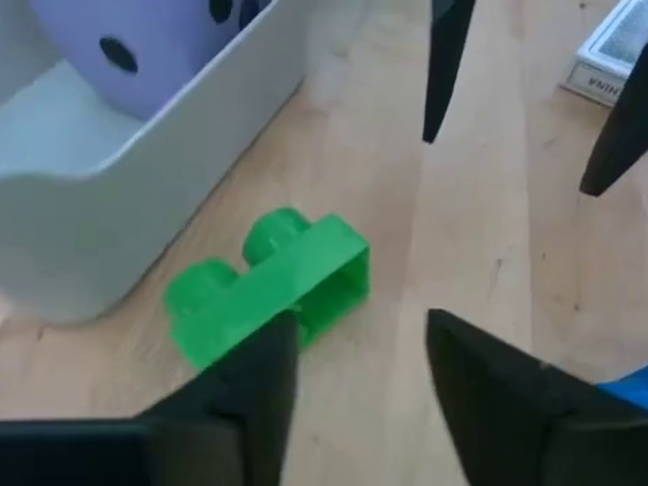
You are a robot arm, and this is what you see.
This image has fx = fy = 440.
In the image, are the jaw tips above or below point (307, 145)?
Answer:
Below
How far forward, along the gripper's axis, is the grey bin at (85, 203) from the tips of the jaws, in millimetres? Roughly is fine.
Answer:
Approximately 21 mm
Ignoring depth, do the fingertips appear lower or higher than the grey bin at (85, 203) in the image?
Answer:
Lower
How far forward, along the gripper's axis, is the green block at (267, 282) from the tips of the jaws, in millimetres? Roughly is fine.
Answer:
Approximately 21 mm
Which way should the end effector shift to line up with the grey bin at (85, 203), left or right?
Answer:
Left
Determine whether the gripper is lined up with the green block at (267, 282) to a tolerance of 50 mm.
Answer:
Yes
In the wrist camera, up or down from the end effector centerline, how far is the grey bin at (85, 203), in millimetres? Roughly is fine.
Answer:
Up by 26 mm
